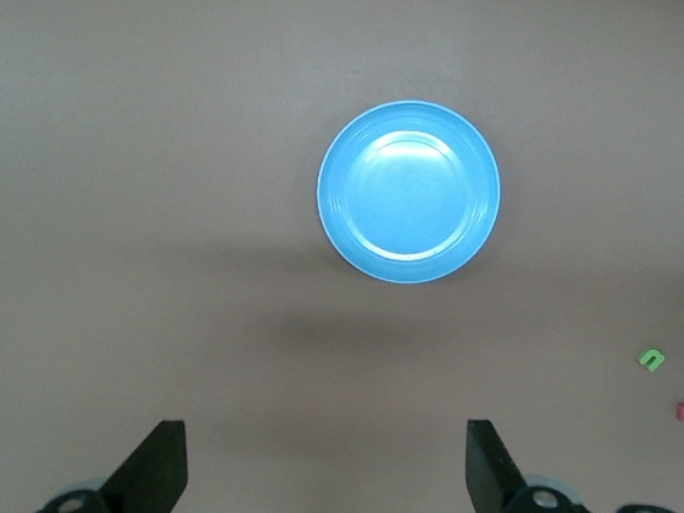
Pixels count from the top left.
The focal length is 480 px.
If I'm looking through this camera, how far away is the spot at pixel (590, 25)?
=> 49.6 cm
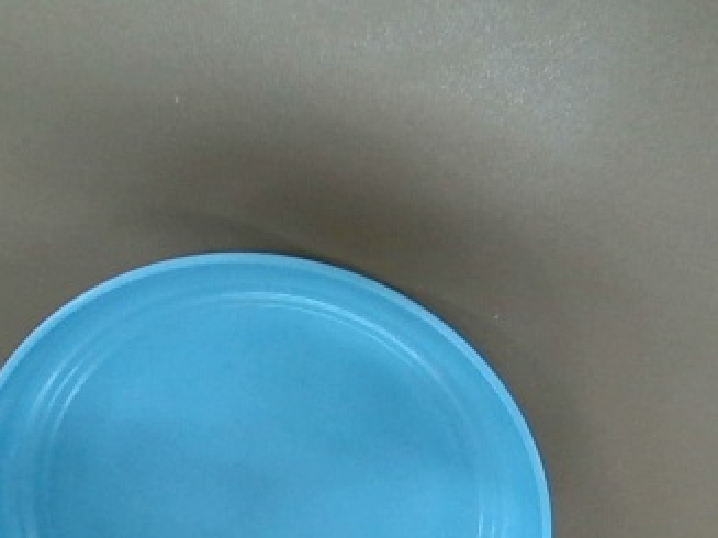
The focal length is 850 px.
If I'm looking through this camera, how far away is the spot at pixel (411, 187)?
=> 27.6 cm
